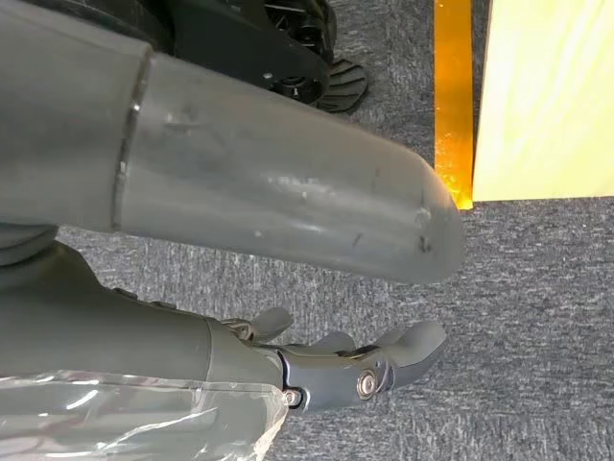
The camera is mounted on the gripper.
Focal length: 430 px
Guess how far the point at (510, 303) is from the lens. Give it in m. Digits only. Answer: 0.491
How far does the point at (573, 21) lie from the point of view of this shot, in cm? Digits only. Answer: 20.1
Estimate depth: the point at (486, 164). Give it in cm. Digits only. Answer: 39.9
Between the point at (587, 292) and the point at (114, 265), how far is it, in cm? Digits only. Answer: 63.5
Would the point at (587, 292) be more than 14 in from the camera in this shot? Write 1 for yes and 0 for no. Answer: 1
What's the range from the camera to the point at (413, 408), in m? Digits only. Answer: 0.515
